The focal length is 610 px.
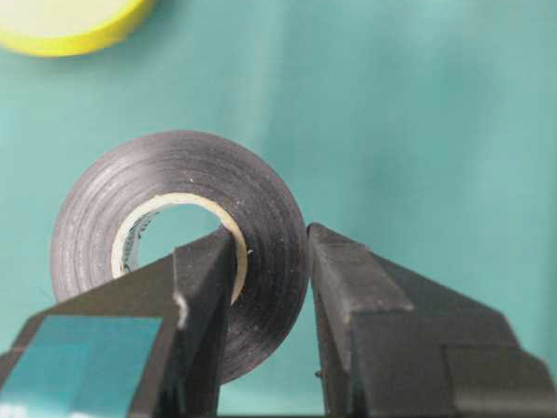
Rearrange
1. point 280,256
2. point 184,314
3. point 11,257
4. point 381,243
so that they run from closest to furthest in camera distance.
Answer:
point 184,314, point 280,256, point 11,257, point 381,243

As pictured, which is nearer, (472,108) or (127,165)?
(127,165)

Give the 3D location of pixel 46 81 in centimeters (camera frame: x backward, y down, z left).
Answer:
(-23.8, -5.0, 9.1)

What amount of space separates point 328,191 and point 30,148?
0.387ft

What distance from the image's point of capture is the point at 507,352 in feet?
0.261

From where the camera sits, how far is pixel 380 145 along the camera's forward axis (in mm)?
254

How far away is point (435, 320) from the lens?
0.287 ft

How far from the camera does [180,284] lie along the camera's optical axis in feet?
0.341

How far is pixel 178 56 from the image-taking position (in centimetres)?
24.7

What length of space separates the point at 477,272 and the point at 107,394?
0.205 meters

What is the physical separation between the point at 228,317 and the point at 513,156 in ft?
0.549

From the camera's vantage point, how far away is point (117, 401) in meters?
0.076

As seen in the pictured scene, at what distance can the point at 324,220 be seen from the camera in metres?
0.247

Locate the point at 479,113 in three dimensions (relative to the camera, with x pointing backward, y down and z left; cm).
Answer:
(-26.2, -4.1, -8.7)

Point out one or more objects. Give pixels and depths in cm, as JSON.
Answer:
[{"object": "yellow roll", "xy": [69, 16], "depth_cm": 23.0}, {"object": "black roll", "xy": [97, 213], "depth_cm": 15.0}]

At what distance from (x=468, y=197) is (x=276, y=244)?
5.30 inches

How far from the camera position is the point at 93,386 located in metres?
0.077

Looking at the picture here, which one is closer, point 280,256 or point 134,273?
point 134,273
